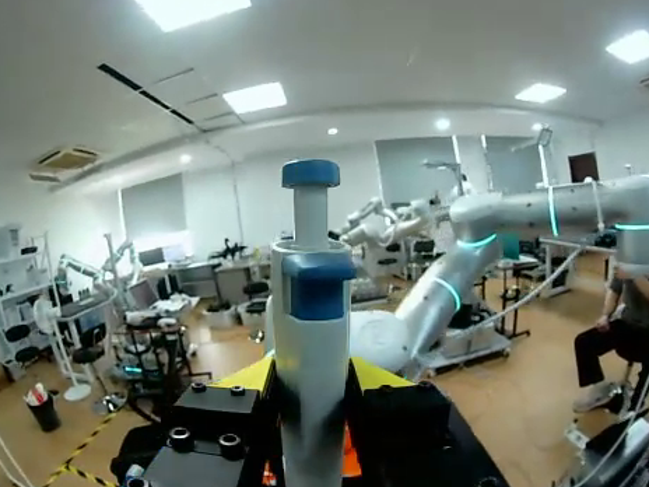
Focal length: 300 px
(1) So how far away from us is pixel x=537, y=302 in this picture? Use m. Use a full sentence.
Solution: Relative to the camera, pixel x=537, y=302 sits at a depth of 2.81 m.
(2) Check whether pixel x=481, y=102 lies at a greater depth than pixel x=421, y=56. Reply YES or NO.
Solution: YES
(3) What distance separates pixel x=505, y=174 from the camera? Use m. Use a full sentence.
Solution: The range from the camera to pixel x=505, y=174 is 5.16 m.
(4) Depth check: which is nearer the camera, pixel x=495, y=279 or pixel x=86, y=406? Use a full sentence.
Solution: From the camera's viewpoint, the closer of pixel x=495, y=279 and pixel x=86, y=406 is pixel x=86, y=406.
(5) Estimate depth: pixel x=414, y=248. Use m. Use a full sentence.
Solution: The camera sees pixel x=414, y=248 at a depth of 3.83 m.
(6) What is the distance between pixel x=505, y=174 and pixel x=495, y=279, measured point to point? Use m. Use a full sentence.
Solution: Taking depth into account, pixel x=505, y=174 and pixel x=495, y=279 are 2.52 m apart.
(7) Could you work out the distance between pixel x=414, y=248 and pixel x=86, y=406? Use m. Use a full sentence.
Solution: A straight line from pixel x=414, y=248 to pixel x=86, y=406 would be 4.14 m long.
